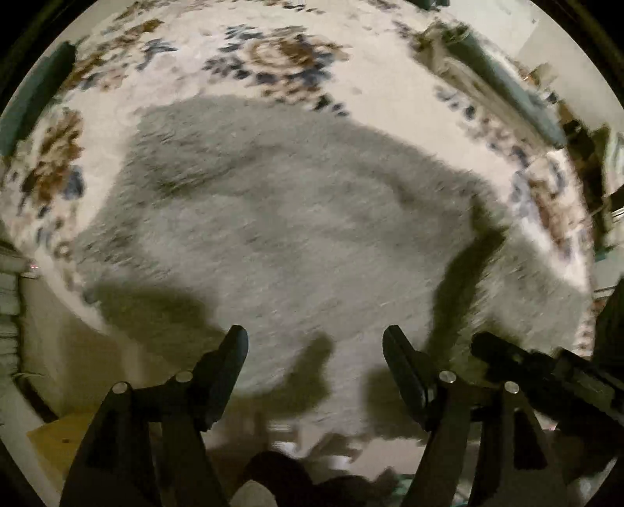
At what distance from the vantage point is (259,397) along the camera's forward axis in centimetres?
15.2

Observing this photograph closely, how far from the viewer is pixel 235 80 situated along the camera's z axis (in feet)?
0.623

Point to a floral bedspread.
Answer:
(272, 58)

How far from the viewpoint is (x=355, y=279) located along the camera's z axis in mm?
183

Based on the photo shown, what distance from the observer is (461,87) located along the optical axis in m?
0.250

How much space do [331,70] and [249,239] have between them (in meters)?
0.228

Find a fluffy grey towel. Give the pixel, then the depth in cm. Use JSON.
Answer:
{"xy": [296, 218], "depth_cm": 18.2}

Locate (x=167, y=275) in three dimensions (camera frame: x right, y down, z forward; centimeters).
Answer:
(-11.0, 0.8, 15.6)

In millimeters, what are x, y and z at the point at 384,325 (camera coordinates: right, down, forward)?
(56, 48, 179)

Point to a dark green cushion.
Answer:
[31,101]

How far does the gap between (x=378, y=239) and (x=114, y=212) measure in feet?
0.775

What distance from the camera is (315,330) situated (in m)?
0.169

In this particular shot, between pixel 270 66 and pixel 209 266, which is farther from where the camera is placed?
pixel 270 66

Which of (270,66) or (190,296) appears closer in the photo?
(190,296)

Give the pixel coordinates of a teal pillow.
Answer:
(514, 90)

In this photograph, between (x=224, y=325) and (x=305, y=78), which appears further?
(x=305, y=78)

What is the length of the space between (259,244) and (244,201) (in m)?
0.037

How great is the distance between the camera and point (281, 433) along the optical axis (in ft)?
0.487

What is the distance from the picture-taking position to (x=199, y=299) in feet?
0.513

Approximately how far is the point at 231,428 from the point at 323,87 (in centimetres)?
33.1

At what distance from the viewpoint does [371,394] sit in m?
0.165
